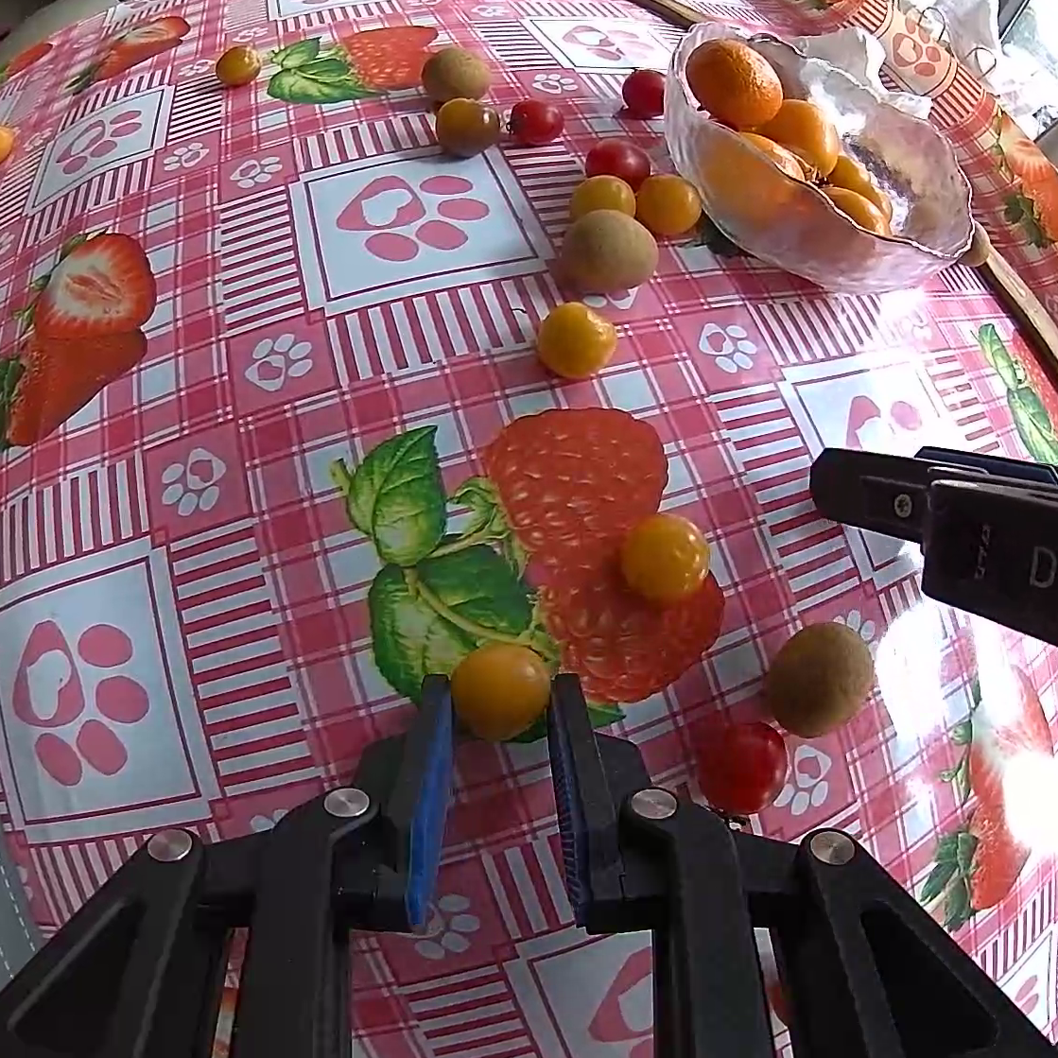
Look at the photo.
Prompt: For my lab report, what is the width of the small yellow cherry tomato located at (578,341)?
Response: 2.0 cm

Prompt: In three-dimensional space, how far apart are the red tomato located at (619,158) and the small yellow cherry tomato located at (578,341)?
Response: 8.0 cm

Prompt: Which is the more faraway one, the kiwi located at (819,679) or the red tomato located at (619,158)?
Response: the red tomato

